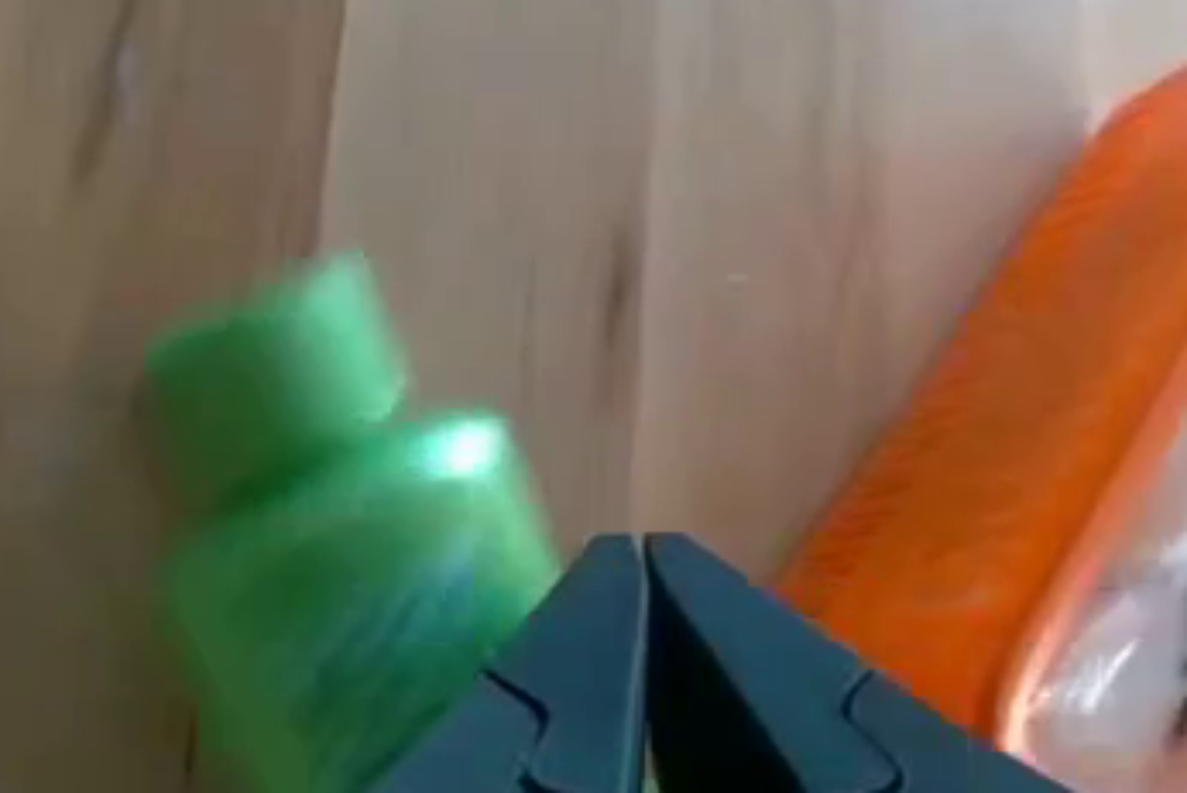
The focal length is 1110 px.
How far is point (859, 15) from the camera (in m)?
0.173
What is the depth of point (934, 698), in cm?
10.0
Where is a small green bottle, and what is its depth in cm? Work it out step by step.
Location: (365, 568)
Opposite edges: (167, 614), (513, 448)
Size in the image = sqrt((513 - 167)**2 + (614 - 448)**2) = 384 px
True size ~ 3.8 cm
Distance = focal length * true size / size in the image = 1110 * 3.8 / 384 = 11.0 cm
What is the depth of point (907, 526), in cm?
13.2
